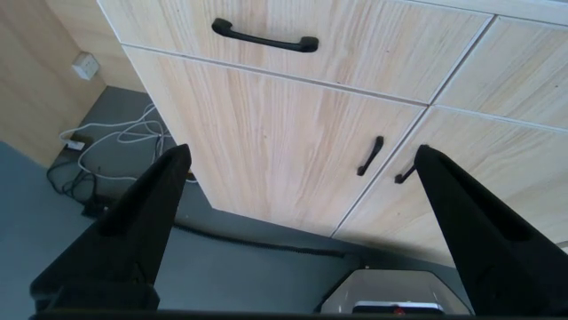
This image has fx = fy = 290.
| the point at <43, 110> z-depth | 105.0 centimeters |
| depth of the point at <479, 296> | 9.0 centimeters |
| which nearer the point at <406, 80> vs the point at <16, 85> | the point at <406, 80> |
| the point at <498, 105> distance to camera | 36.3 centimeters |
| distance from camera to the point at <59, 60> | 106.7 centimeters |
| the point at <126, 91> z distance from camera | 126.5 centimeters |
